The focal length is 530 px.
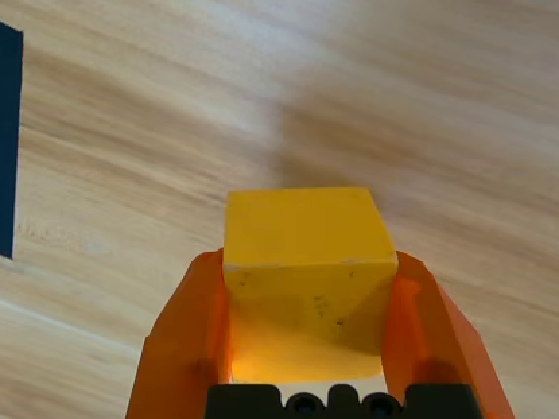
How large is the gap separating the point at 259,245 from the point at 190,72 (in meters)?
0.076

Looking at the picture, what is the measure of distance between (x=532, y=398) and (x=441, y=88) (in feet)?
0.467

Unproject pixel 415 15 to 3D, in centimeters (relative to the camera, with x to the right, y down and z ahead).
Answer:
(4.0, -5.6, 15.6)

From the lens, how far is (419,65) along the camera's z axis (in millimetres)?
163

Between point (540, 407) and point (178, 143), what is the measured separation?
0.187 metres

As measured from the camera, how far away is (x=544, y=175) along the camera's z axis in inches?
6.78

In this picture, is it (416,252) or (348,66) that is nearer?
(348,66)

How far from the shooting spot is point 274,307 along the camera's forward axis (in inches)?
5.09

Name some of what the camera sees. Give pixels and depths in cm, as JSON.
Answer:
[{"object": "table", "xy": [499, 108], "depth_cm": 16.4}, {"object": "yellow cube", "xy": [307, 263], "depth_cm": 12.2}]

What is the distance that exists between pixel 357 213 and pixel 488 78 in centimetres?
6.3

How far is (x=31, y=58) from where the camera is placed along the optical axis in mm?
184

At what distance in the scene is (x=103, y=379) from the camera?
26.2cm

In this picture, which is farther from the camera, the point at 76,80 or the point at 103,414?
the point at 103,414

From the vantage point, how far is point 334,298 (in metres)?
0.128

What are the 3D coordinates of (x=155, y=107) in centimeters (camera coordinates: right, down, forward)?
(-4.3, -3.5, 18.5)

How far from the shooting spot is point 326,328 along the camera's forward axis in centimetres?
13.4

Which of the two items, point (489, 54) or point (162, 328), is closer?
point (162, 328)

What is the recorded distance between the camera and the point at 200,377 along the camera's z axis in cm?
9.8
